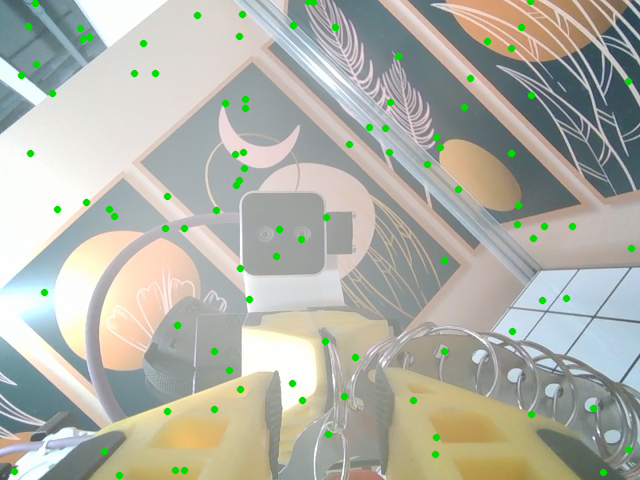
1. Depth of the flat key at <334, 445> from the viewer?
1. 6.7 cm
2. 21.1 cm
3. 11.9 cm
3.
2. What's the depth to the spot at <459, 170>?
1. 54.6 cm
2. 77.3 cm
2.
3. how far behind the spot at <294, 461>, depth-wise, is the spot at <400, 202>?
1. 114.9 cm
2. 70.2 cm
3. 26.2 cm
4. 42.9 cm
2.
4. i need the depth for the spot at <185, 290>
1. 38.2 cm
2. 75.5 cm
2.
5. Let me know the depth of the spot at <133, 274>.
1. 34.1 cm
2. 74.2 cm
2.
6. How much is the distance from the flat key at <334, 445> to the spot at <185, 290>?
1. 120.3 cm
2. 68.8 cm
2.
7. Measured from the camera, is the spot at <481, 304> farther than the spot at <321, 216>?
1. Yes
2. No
1.
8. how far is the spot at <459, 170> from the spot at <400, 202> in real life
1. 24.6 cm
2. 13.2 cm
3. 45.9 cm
2.
